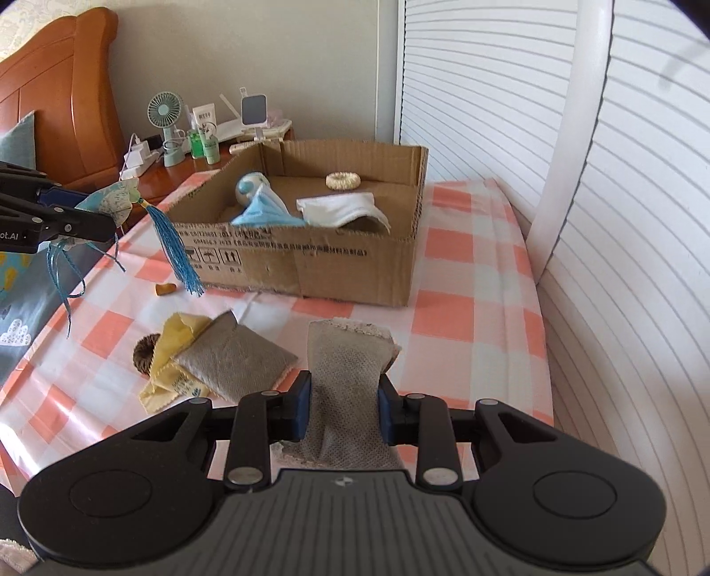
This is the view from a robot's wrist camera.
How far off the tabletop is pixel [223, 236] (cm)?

6.8

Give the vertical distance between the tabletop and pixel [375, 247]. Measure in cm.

6.9

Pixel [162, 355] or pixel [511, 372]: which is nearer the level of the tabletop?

pixel [511, 372]

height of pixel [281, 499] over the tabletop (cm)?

16.7

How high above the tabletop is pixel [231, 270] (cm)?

2.7

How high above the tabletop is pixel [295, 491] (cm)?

16.7

